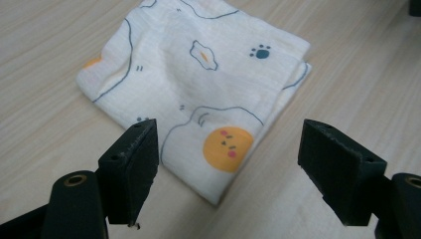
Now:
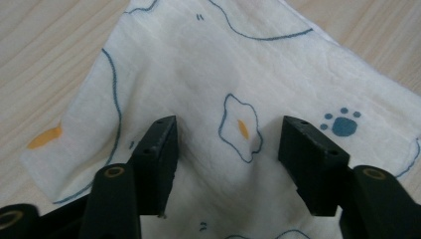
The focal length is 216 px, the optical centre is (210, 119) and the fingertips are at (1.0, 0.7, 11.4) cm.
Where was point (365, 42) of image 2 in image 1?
[279, 18]
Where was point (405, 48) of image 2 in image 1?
[301, 20]
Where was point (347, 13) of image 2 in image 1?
[267, 6]
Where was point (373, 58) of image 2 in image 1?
[284, 25]
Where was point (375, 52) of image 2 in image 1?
[285, 22]
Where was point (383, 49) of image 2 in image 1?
[289, 21]
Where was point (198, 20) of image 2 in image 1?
[177, 11]
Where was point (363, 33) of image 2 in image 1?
[277, 14]
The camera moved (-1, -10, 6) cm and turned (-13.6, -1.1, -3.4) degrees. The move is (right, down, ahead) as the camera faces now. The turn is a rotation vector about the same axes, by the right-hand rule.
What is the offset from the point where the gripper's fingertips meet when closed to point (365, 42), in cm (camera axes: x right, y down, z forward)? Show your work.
Match in image 1: (279, 18)
Lens distortion: small
With the camera's turn undone = (279, 18) rotated by (13.6, 1.1, 3.4) degrees = (303, -49)
Disparity in y = -49 − 42 = -91 px
Pixels from centre = -49 − 119 = -168 px
Depth = (focal length × move down − pixels from centre × move ahead) ÷ disparity = (216 × (-10) − (-168) × 6) ÷ (-91) = (-2160 − (-1008)) ÷ (-91) = -1152 ÷ (-91) = 12.7 cm
Right of the camera ≈ 9.3 cm
Down from the camera ≈ -4.6 cm
Offset = (right, down, depth) − fingertips = (9.3, -4.6, 12.7) − (1.0, 0.7, 11.4) = (8.3, -5.3, 1.3) cm
Would closing now pinch that exact spot? no
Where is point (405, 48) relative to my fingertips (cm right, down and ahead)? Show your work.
Match in image 1: (301, 20)
Lens distortion: small
With the camera's turn undone = (301, 20) rotated by (13.6, 1.1, 3.4) degrees = (329, -45)
Disparity in y = -45 − 48 = -93 px
Pixels from centre = -45 − 119 = -164 px
Depth = (focal length × move down − pixels from centre × move ahead) ÷ disparity = (216 × (-10) − (-164) × 6) ÷ (-93) = (-2160 − (-984)) ÷ (-93) = -1176 ÷ (-93) = 12.6 cm
Right of the camera = (x − centre x) × depth ÷ focal length = (405 − 210) × 12.6 ÷ 216 = 11.4 cm
Down from the camera = (y − centre y) × depth ÷ focal length = (48 − 119) × 12.6 ÷ 216 = -4.1 cm
Offset = (right, down, depth) − fingertips = (11.4, -4.1, 12.6) − (1.0, 0.7, 11.4) = (10.4, -4.8, 1.2) cm
Would closing now pinch that exact spot? no
